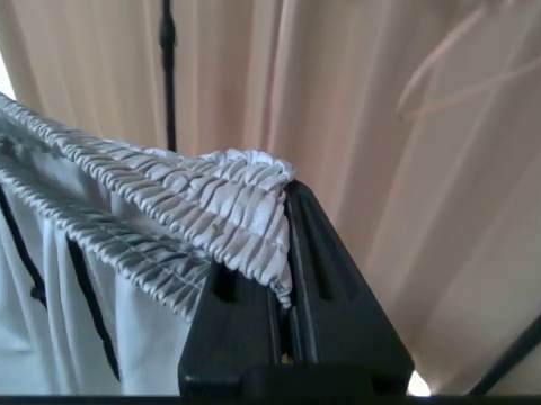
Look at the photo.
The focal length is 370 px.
(1) So how far away from us is point [120, 119] in this picture?
Solution: 1043 mm
(2) Tell me the distance from the camera to point [500, 255].
Solution: 721 mm
(3) How far do you reckon point [76, 78] is from point [443, 315]?
Solution: 1160 mm
(4) Between point [500, 255] and point [120, 119], what's the distance?
Solution: 997 mm
